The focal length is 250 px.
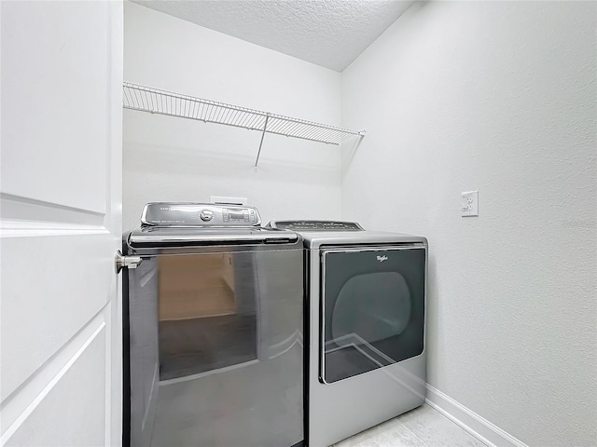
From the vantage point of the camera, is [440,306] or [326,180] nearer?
[440,306]

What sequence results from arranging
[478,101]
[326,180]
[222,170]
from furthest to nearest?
[326,180]
[222,170]
[478,101]

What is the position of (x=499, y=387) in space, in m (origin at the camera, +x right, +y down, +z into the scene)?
(0.95, 0.78, 1.17)

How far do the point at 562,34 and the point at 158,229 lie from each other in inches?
76.6

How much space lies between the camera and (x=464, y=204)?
1.31 m

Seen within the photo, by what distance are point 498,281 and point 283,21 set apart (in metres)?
2.08

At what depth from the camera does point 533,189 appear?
1.06m

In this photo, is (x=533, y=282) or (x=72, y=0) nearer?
(x=72, y=0)

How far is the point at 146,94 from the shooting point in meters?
1.62

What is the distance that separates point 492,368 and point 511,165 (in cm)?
97

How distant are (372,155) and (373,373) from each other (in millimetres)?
1484

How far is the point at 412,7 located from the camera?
1628 millimetres

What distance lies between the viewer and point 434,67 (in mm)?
1493

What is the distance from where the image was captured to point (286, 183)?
2.11m

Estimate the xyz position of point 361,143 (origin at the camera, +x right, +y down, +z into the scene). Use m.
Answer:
(0.52, -0.66, 2.05)

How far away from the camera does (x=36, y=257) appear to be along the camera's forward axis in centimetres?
26

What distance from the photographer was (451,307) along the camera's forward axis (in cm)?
138

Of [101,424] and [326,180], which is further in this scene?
[326,180]

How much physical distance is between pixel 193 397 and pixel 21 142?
1.08 meters

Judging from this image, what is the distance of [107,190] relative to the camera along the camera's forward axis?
0.58m

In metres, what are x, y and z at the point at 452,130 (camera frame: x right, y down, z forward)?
(0.86, -0.52, 1.38)

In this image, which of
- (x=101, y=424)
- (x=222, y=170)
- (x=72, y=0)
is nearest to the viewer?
(x=72, y=0)

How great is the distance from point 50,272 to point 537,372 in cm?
161
